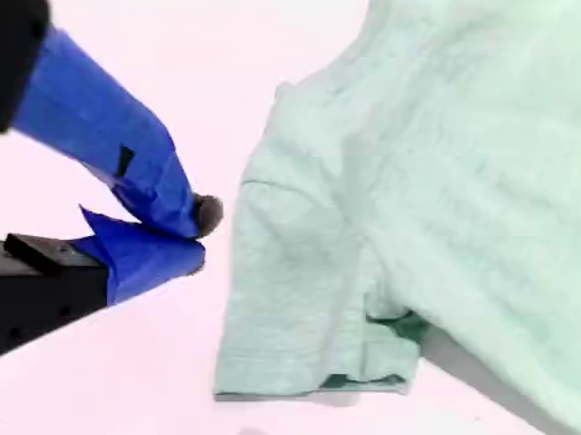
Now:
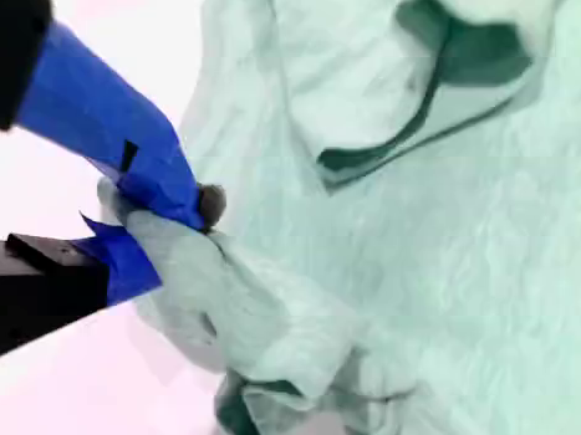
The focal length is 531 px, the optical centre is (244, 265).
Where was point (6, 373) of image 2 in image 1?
[42, 223]
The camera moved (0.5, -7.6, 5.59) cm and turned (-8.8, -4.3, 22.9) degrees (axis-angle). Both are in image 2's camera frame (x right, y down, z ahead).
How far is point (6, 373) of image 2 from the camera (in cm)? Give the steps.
In image 1: (42, 223)
Lens distortion: too large to triangulate
Estimated depth ≈ 22.2 cm
